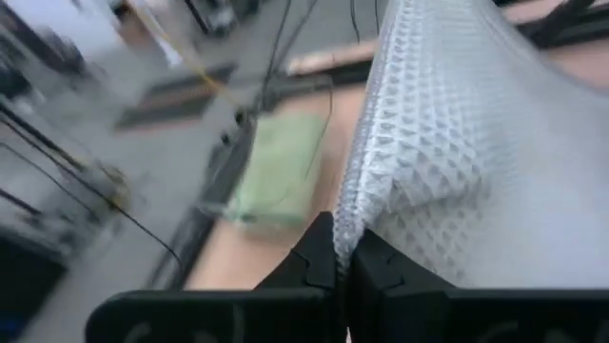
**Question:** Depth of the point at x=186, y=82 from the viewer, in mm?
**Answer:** 3520

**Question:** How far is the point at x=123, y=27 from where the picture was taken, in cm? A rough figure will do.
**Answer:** 488

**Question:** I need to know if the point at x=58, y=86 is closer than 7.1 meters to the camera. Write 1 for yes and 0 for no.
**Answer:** 1

